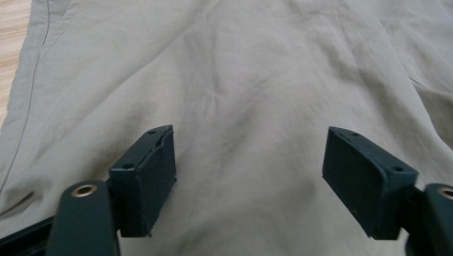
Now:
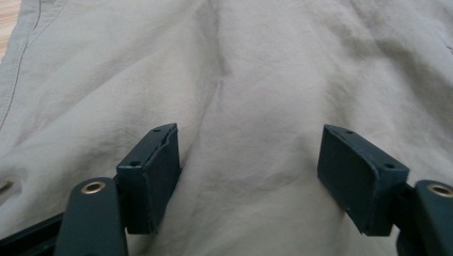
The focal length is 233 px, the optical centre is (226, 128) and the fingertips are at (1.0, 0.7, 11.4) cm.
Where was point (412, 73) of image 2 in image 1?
[384, 102]
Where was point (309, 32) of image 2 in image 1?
[301, 48]
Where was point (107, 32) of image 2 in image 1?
[113, 47]
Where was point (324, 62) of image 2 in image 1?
[312, 78]
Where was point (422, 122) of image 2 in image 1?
[388, 144]
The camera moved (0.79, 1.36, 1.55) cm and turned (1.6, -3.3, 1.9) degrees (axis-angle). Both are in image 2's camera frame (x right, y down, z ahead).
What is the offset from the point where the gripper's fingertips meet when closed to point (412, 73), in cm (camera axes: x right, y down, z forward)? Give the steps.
Match in image 1: (384, 102)
Lens distortion: small
With the camera's turn undone = (384, 102) rotated by (-1.6, 3.3, -1.9) degrees = (403, 102)
Parallax in y = 102 − 73 = 29 px
Pixels from centre = 102 − 128 = -26 px
Depth = (focal length × move down − pixels from centre × move ahead) ÷ parallax = (233 × 1.36 − (-26) × 1.55) ÷ 29 = (316.88 − (-40.3)) ÷ 29 = 357.18 ÷ 29 = 12.3 cm
Right of the camera ≈ 10.0 cm
Down from the camera ≈ -3.0 cm
Offset = (right, down, depth) − fingertips = (10.0, -3.0, 12.3) − (1.0, 0.7, 11.4) = (9.0, -3.7, 0.9) cm
Is that point where the fingertips would close? no
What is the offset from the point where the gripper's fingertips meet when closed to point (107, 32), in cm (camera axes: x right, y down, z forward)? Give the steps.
Match in image 1: (113, 47)
Lens distortion: small
With the camera's turn undone = (113, 47) rotated by (-1.6, 3.3, -1.9) degrees = (128, 60)
Parallax in y = 60 − 32 = 28 px
Pixels from centre = 60 − 128 = -68 px
Depth = (focal length × move down − pixels from centre × move ahead) ÷ parallax = (233 × 1.36 − (-68) × 1.55) ÷ 28 = (316.88 − (-105.4)) ÷ 28 = 422.28 ÷ 28 = 15.1 cm
Right of the camera = (x − centre x) × depth ÷ focal length = (107 − 226) × 15.1 ÷ 233 = -7.7 cm
Down from the camera = (y − centre y) × depth ÷ focal length = (32 − 128) × 15.1 ÷ 233 = -6.2 cm
Offset = (right, down, depth) − fingertips = (-7.7, -6.2, 15.1) − (1.0, 0.7, 11.4) = (-8.7, -6.9, 3.7) cm
Is that point where the fingertips would close? no
